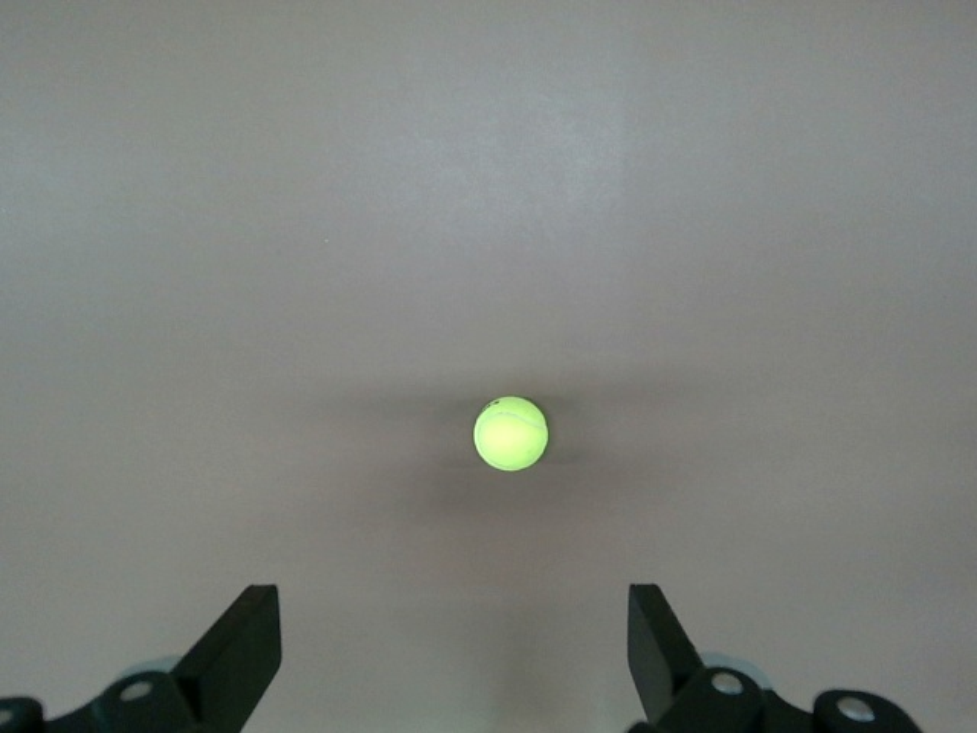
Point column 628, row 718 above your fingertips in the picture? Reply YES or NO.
NO
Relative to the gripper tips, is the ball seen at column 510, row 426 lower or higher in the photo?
Higher
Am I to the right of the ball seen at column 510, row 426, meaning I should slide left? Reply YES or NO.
NO
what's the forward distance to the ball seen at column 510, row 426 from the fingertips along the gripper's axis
About 34.0 centimeters
